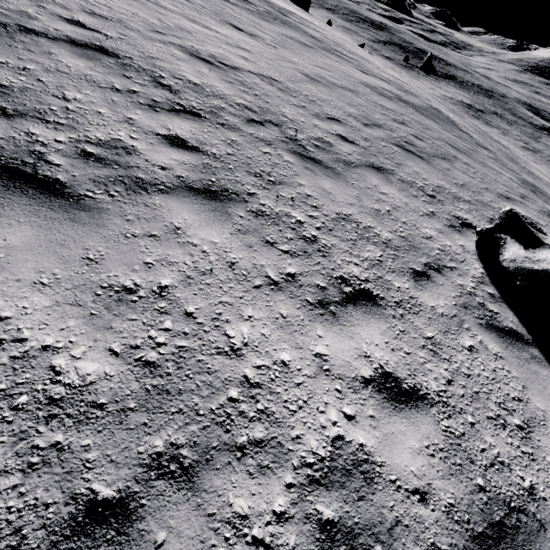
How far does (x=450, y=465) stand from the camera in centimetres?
222

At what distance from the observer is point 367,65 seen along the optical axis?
16.9m

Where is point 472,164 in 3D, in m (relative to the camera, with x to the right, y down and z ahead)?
(6.77, -3.79, 9.44)

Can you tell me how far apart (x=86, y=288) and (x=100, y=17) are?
7345 mm

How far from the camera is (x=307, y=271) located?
317 cm

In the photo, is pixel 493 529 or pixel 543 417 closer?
pixel 493 529

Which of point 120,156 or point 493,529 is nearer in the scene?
point 493,529

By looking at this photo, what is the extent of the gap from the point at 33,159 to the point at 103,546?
3.32 meters

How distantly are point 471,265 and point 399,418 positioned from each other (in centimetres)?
349

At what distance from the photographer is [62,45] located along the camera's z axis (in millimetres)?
4566

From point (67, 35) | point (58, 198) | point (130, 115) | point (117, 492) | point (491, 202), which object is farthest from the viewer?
point (491, 202)

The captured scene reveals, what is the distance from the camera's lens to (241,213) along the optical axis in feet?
11.3

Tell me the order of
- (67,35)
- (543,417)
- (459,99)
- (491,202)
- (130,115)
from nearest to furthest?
(543,417) < (130,115) < (67,35) < (491,202) < (459,99)

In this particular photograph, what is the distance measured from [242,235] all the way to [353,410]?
2079mm

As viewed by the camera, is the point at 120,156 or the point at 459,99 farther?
the point at 459,99

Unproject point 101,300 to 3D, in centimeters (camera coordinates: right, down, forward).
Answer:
(-134, 20, 213)

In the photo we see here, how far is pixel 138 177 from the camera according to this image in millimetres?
3189

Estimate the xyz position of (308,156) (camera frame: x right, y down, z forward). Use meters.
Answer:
(0.64, -2.23, 5.19)

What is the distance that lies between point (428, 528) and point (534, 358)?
114 inches

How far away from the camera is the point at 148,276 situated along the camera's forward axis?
2.41 meters

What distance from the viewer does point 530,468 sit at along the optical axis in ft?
8.05

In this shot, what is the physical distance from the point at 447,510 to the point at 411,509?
318 mm

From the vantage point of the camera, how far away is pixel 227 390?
6.63 feet
